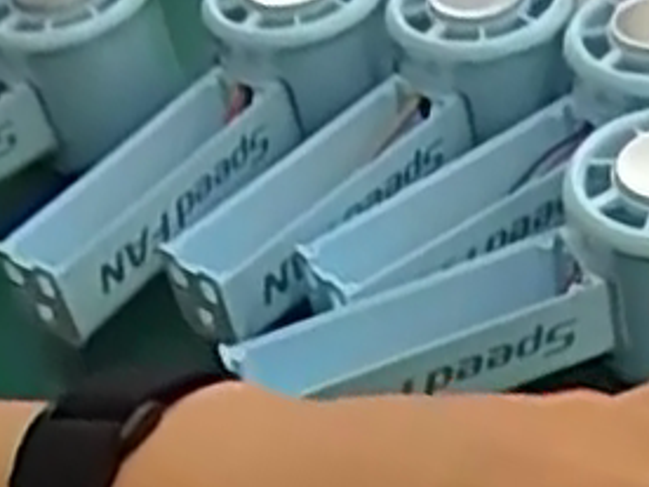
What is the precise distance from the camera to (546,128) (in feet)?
1.407

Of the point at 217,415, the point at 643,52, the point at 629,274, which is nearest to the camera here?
the point at 217,415

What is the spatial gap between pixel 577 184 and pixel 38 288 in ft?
0.506

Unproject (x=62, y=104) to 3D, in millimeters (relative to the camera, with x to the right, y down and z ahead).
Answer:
(-84, -45, 498)

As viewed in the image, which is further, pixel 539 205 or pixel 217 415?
pixel 539 205

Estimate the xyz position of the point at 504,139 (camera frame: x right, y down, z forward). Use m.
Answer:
(0.052, -0.030, 0.433)

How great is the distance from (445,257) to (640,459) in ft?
0.490

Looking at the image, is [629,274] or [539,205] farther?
[539,205]

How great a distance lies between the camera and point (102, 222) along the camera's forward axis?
1.446 ft

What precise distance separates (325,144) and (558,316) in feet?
0.368

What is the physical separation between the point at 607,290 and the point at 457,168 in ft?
0.254

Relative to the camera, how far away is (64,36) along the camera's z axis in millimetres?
490

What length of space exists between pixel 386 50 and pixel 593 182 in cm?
10.1

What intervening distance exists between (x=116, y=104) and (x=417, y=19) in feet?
0.362

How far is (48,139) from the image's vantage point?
503mm

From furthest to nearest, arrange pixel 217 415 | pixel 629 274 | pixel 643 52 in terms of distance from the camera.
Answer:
pixel 643 52
pixel 629 274
pixel 217 415

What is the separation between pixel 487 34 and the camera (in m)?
0.434

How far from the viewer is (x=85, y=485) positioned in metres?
0.302

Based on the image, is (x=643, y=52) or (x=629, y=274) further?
(x=643, y=52)

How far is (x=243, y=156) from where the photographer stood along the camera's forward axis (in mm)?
462

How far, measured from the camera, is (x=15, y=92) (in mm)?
495

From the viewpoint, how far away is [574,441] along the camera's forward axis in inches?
10.09

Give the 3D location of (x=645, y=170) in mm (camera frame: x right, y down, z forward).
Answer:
(83, -19, 379)
